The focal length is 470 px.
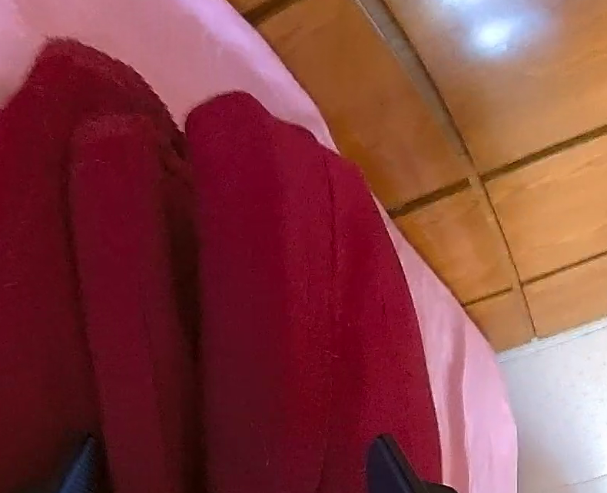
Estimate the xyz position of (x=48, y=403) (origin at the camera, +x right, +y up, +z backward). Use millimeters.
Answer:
(-72, -43, -114)

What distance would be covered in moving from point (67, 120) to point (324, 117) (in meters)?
0.450

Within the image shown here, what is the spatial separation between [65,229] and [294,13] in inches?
15.81

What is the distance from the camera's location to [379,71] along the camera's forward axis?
20.70 inches

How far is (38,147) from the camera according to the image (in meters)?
0.142

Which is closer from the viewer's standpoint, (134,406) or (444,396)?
(134,406)

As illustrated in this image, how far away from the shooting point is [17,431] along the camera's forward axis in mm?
103

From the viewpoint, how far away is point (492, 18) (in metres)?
0.465

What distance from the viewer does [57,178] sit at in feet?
0.470

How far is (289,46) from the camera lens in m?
0.487

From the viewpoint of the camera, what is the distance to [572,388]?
1.123m

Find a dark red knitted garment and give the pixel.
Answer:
(161, 302)

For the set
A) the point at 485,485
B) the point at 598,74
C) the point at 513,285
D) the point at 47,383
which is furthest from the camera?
the point at 513,285

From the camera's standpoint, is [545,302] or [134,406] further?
[545,302]

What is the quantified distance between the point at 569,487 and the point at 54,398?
1.350 metres

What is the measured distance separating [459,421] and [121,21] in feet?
1.951

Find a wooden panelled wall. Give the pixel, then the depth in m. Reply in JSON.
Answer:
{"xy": [545, 41], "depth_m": 0.486}

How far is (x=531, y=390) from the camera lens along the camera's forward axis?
1.178 meters

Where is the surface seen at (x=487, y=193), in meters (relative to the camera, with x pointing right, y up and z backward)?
(0.296, 0.091, -0.716)
